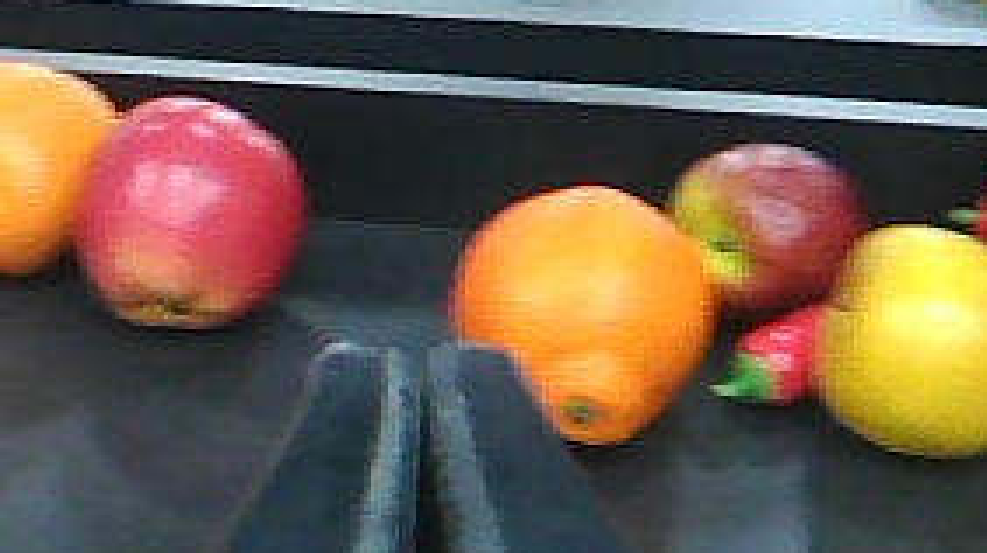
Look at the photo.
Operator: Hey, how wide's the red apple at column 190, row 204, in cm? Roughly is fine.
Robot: Approx. 9 centimetres.
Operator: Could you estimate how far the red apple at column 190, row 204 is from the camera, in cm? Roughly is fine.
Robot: Approx. 70 centimetres.
